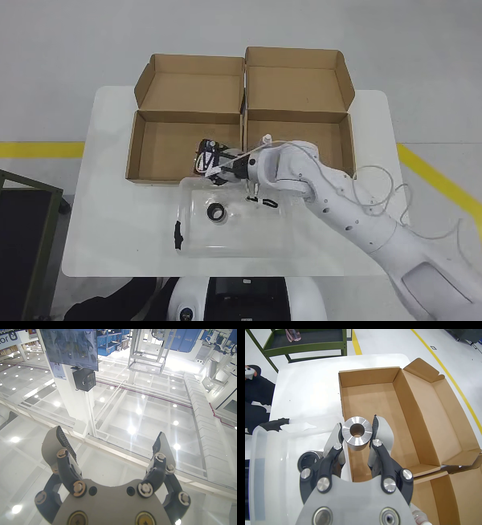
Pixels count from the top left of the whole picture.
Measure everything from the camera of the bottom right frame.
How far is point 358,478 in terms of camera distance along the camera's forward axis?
0.228m

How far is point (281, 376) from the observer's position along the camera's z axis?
0.341 meters

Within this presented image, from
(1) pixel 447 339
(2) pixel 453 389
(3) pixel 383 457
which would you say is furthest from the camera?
(1) pixel 447 339

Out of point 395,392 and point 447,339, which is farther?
point 447,339

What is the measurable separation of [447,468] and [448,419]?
0.218 metres

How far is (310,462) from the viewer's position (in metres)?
0.203

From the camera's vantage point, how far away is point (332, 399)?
1.030 ft

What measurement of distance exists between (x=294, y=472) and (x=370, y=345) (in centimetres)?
172.3

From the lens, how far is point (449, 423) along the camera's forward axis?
1.004 feet

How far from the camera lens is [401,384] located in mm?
292

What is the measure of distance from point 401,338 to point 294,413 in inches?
79.81

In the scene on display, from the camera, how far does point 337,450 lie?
8.3 cm

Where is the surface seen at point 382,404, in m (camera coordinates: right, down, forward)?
(0.075, -0.062, 0.310)

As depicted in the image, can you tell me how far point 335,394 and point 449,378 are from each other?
5.573 ft

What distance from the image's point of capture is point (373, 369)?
27.7cm

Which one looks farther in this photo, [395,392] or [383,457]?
[395,392]

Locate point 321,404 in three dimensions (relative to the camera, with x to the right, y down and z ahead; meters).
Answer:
(-0.137, -0.061, 0.306)
